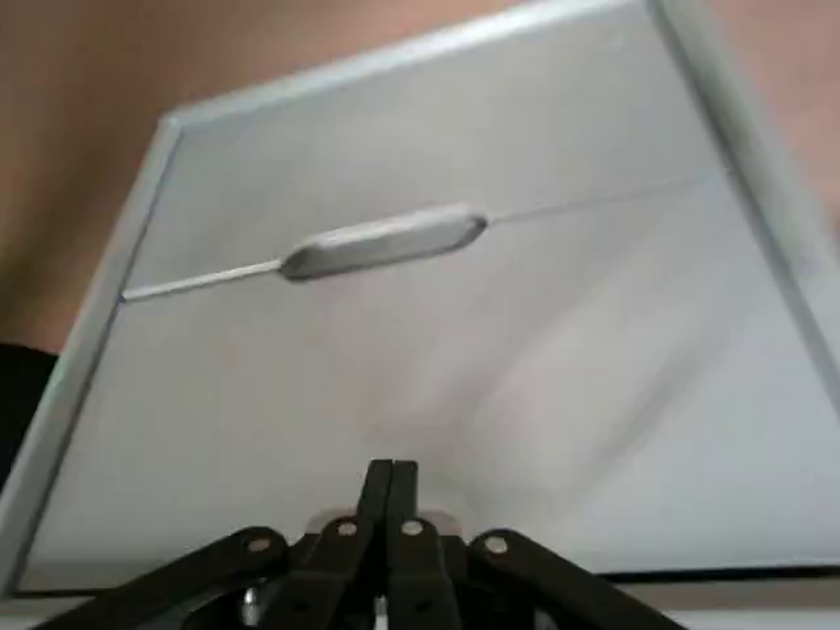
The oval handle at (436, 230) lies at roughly 24 cm from the camera.
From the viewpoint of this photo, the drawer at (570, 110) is 25 cm away.
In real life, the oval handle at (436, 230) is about 10 cm long.
